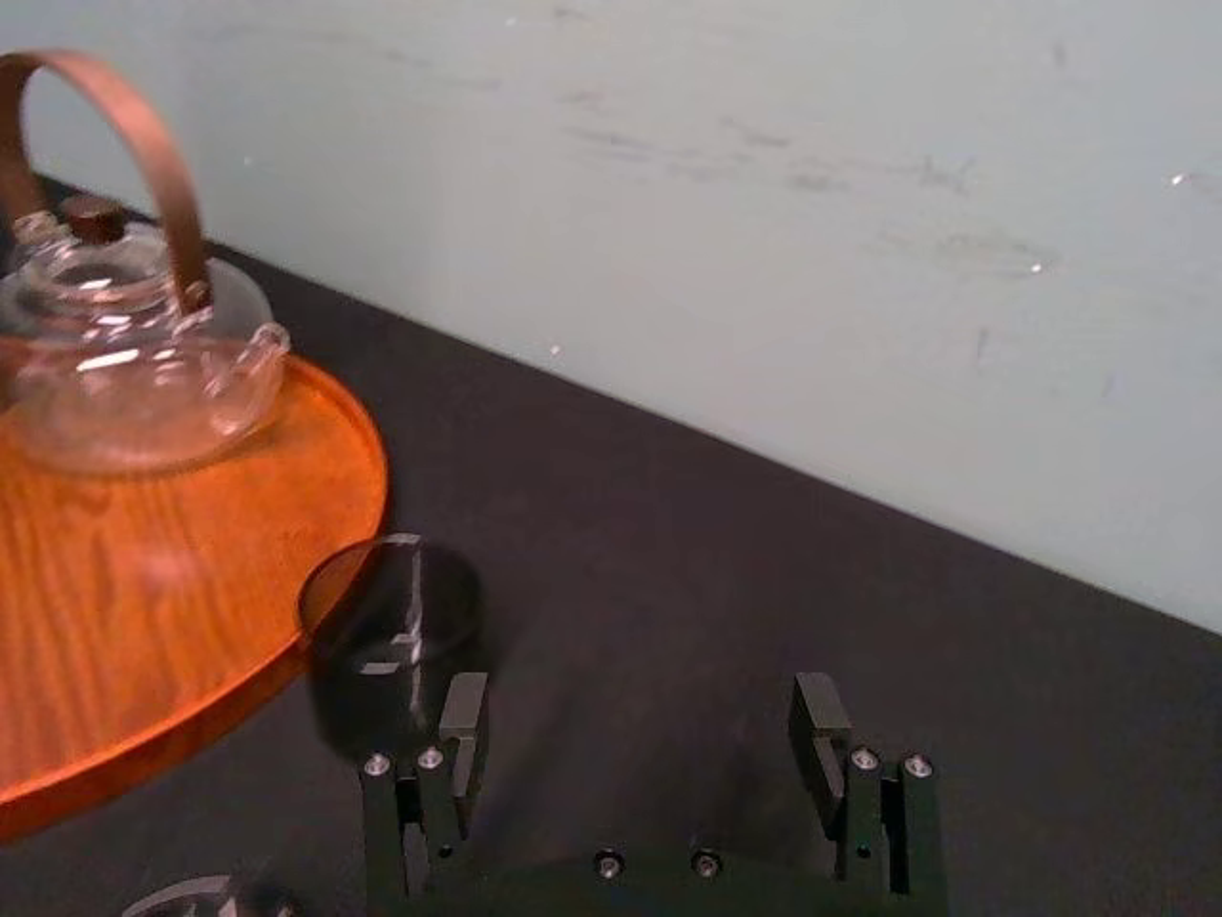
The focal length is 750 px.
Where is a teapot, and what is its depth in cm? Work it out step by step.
Position in the image: (142, 348)
Endpoints: (145, 102), (145, 470)
Apparent size = 470 - 102 = 368 px
Real size: about 16.9 cm
Depth = focal length * real size / apparent size = 750 * 16.9 / 368 = 34.4 cm
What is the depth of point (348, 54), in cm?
50.4
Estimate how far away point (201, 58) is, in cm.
56.8
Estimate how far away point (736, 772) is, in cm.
29.4
